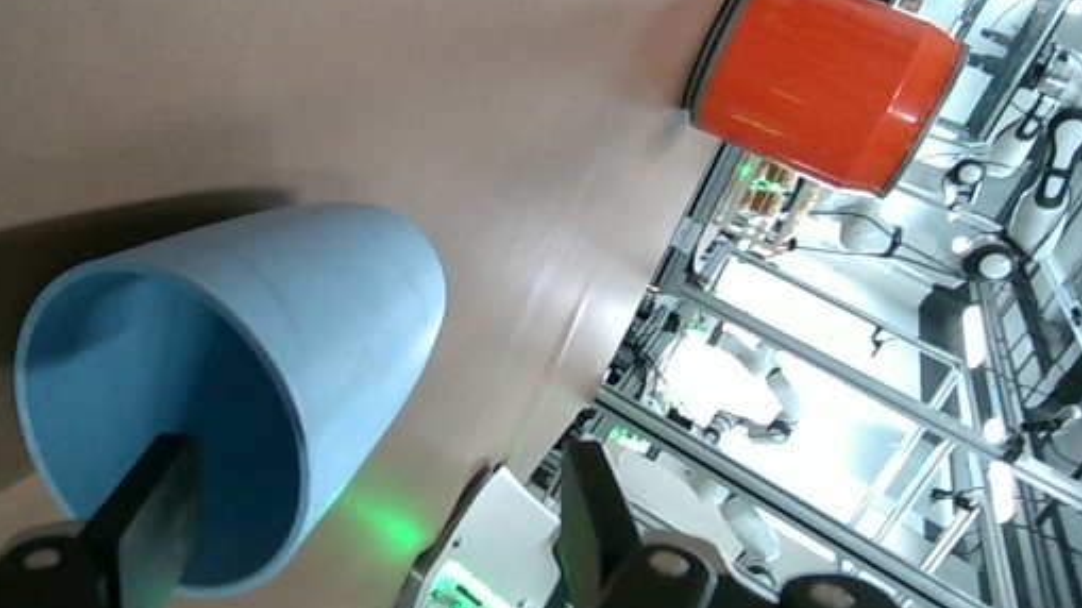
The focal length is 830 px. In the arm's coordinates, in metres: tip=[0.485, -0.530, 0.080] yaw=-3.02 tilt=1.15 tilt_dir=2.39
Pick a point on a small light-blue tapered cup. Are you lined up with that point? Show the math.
Small light-blue tapered cup: at (271, 334)
Going straight down, the gripper lands at: (322, 461)
Offset right in the picture ≈ 0.009 m, ignoring height (the point only appears left of the landing spot because of the viewpoint)
Offset up in the picture ≈ 0.023 m
Picture right, in the arm's axes = (cos(yaw), sin(yaw)) = (cos(-3.02), sin(-3.02)) = (-0.993, -0.121)
Picture up, in the arm's axes = (-sin(yaw), cos(yaw)) = (0.121, -0.993)
Move = offset right × picture right + offset up × picture up = 0.009 × (-0.993, -0.121) + 0.023 × (0.121, -0.993) = (-0.006, -0.024) m
Target = tip + move = (0.485, -0.530) + (-0.006, -0.024) = (0.479, -0.554) m
Length of the move = √((-0.006)² + (-0.024)²) = 0.025 m
Lined up (within 0.02 m)? 0.025 ≥ 0.02, so no
